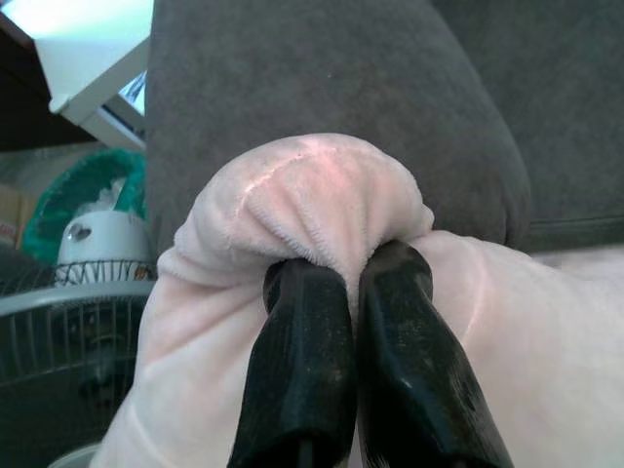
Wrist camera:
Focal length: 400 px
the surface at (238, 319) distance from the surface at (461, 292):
2.5 inches
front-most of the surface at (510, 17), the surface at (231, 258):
The surface at (231, 258)
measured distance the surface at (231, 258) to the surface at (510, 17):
15.2 inches
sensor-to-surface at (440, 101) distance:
9.5 inches
